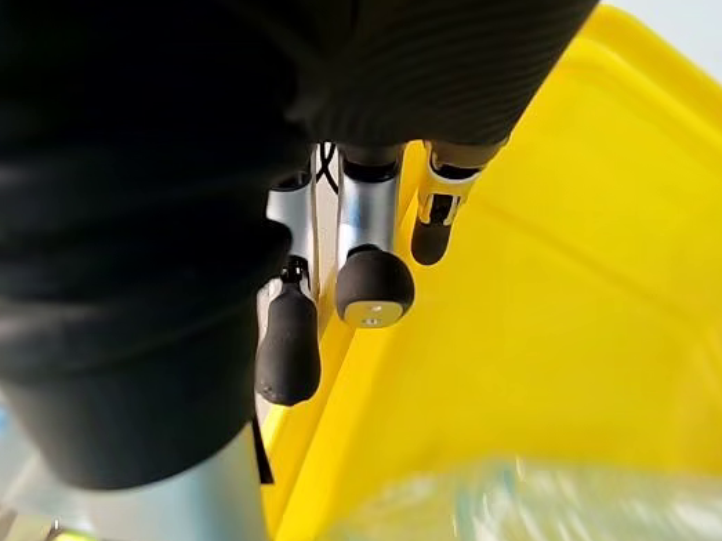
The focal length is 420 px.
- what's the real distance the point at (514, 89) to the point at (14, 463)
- 22.6 centimeters.
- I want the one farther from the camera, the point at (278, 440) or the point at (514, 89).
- The point at (278, 440).
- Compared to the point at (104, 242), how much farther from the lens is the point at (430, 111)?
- 2.6 centimeters.
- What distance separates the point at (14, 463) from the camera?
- 16.6 centimeters.
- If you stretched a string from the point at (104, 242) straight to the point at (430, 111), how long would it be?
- 5.3 centimeters.
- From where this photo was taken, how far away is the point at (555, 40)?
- 6.4 centimeters.
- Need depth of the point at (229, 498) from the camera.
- 6.5 centimeters.
